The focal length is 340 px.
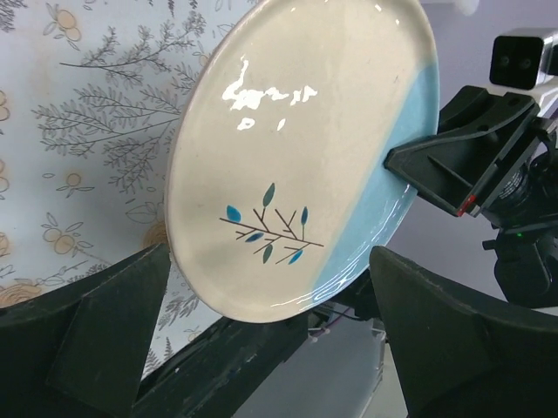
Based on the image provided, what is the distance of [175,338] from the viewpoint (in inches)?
12.13

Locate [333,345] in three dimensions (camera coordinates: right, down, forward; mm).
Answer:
(111, 241, 617)

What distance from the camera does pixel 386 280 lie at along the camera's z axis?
0.422 ft

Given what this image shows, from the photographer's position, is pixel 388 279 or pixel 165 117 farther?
pixel 165 117

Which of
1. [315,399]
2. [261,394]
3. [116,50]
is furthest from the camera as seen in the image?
[315,399]

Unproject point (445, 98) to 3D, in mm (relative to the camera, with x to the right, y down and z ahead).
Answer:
(300, -197, 588)

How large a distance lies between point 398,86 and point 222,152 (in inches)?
5.04

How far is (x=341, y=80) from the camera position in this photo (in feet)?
0.596

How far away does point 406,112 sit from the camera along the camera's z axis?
228 mm

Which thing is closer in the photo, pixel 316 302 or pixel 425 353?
pixel 425 353

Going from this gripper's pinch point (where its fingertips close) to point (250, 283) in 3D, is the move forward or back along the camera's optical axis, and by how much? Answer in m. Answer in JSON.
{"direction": "forward", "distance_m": 0.052}

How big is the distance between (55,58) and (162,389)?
0.275 meters

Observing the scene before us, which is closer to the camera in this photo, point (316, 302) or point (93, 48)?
point (93, 48)

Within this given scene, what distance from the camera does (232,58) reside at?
0.136 meters

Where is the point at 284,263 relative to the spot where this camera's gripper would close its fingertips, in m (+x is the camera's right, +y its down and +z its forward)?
(0.009, 0.014, 0.067)

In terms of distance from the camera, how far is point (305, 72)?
6.49 inches

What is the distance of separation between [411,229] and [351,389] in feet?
1.237

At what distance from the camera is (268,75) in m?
0.152

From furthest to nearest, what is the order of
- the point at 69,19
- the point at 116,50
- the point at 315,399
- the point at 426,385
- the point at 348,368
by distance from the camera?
the point at 348,368 > the point at 315,399 > the point at 116,50 > the point at 69,19 > the point at 426,385

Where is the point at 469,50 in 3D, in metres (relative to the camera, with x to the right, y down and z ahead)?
(0.318, -0.261, 0.544)

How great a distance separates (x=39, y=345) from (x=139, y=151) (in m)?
0.200

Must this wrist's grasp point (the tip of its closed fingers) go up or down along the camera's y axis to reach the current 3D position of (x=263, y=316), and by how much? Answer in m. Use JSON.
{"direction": "down", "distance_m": 0.047}

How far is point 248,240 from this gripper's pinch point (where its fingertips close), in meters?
0.040

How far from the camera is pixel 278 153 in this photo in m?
0.177

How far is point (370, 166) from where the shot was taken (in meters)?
0.232

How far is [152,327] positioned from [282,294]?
11.0 cm

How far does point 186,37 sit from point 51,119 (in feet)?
0.395
